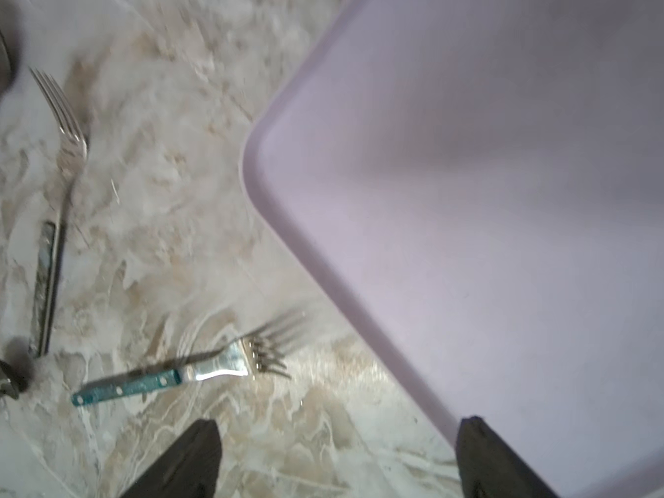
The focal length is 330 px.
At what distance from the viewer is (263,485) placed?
0.785ft

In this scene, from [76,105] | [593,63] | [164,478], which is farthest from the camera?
[76,105]

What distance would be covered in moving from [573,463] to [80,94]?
36.8cm

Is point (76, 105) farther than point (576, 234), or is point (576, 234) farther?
point (76, 105)

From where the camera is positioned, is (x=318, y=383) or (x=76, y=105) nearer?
(x=318, y=383)

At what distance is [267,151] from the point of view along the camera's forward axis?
0.197 meters

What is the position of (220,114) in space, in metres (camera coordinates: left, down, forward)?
(0.067, -0.076, 0.203)

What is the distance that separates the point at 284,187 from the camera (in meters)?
0.198

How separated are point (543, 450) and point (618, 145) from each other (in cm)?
15.0

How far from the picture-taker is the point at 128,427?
0.271 meters

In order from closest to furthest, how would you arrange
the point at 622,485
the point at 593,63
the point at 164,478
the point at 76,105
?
the point at 164,478, the point at 593,63, the point at 622,485, the point at 76,105

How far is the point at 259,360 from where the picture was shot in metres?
0.223

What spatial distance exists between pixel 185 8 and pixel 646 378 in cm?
31.0

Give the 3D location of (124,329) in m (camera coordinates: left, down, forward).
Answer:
(0.155, 0.056, 0.254)

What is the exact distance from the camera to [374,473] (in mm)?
211

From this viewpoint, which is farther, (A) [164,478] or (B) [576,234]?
(B) [576,234]

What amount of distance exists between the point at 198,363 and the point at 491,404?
0.627ft

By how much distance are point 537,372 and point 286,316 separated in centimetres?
14.4

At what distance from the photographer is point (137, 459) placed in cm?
27.4

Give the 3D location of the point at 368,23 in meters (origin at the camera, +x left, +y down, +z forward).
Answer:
(-0.019, -0.109, 0.172)

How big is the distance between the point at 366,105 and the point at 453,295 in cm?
10.7

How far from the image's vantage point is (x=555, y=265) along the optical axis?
16.3cm

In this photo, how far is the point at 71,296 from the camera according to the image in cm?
26.5
